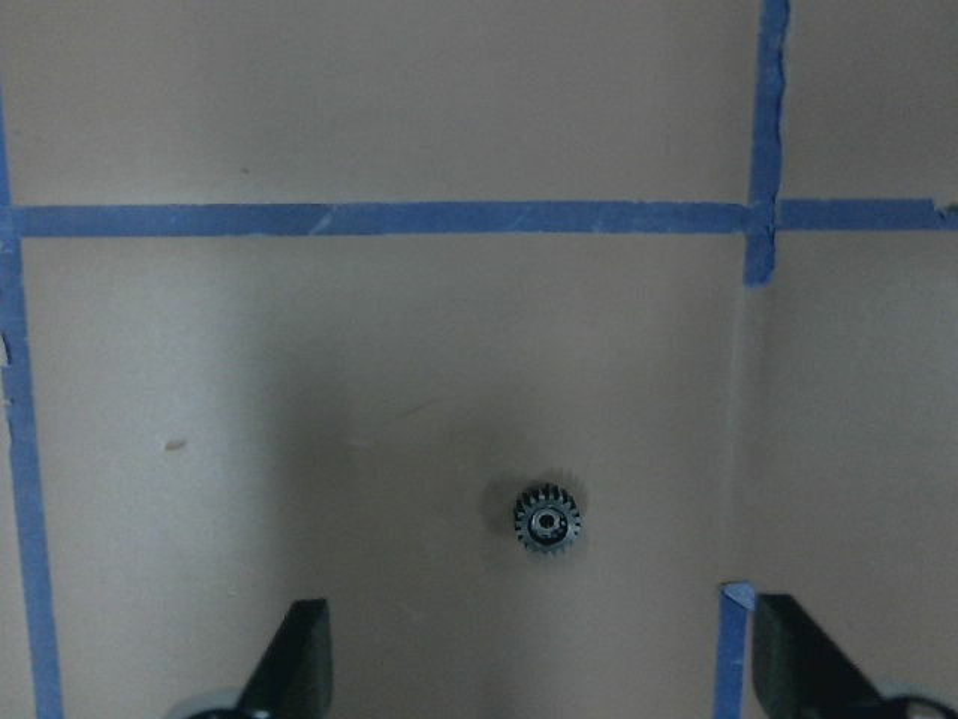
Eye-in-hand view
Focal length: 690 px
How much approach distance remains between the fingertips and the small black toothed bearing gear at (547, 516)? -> The small black toothed bearing gear at (547, 516): 72 mm.
